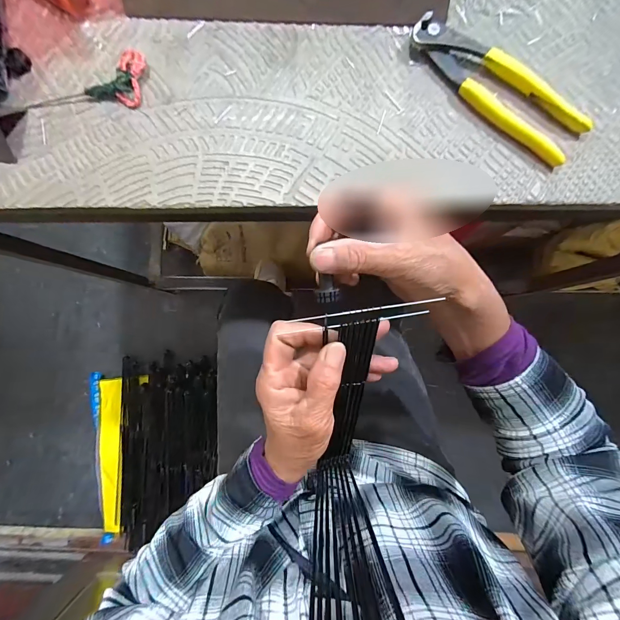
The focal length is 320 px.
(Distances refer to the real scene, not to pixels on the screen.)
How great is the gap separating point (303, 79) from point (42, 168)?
0.805 ft

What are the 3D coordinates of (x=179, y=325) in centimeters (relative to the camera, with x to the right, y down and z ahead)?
(-44.1, 5.7, 108.5)

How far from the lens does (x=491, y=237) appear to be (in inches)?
40.09

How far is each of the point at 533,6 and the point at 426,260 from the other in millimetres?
290

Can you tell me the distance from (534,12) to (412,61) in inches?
4.64

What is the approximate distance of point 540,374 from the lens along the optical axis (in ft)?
0.80

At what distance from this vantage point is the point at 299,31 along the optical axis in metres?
0.30

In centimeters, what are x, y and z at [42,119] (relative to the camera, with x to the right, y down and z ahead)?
(-24.1, -17.1, 29.9)

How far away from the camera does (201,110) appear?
0.966 feet

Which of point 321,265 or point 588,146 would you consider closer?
point 321,265

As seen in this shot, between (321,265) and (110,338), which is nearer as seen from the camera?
(321,265)

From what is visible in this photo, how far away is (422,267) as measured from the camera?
19.6 cm

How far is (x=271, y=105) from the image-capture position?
0.29 meters

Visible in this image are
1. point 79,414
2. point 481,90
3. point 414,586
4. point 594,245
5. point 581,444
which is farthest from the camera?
point 79,414

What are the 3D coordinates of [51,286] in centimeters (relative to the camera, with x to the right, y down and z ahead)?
(-84.7, -7.4, 106.4)

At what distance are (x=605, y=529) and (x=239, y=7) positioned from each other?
48.4 cm

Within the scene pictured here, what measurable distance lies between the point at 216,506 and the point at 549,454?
0.27m

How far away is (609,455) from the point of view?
0.24m

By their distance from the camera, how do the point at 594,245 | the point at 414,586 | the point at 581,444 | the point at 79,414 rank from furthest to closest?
the point at 79,414 → the point at 594,245 → the point at 581,444 → the point at 414,586

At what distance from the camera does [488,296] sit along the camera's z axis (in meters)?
0.22

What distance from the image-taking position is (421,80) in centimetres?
28.9

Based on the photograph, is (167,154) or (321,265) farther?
(167,154)

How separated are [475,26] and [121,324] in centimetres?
117.9
